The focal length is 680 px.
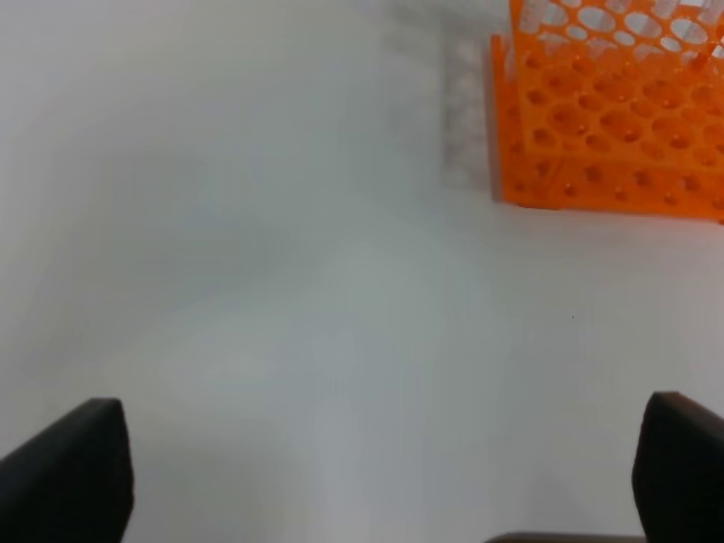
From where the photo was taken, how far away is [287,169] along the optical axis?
47.3 centimetres

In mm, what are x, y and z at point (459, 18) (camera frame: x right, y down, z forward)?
(80, -216, 580)

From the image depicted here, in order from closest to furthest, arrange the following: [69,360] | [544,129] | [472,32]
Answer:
[69,360], [544,129], [472,32]

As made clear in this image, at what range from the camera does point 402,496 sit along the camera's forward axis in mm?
367

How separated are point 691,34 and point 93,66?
450mm

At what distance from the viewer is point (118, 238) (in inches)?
16.86

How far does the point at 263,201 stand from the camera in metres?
0.456

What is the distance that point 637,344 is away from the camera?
43.6 cm

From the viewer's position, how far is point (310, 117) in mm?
501

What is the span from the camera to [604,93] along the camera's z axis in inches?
19.32

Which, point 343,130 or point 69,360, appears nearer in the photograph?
point 69,360

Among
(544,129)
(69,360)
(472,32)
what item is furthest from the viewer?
(472,32)

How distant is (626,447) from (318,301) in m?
0.199

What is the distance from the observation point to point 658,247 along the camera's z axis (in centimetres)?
48.1

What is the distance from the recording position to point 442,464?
0.378 meters

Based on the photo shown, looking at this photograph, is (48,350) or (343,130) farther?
(343,130)

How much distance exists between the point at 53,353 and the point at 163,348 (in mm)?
59

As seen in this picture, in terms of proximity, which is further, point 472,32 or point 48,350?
point 472,32

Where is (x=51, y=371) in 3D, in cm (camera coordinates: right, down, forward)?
(-17.2, 5.3, 38.1)

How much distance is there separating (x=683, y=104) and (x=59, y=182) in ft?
1.409

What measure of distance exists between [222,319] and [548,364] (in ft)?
0.653

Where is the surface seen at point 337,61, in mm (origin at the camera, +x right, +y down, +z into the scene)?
(-21, -166, 534)

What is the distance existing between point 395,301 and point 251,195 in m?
0.121
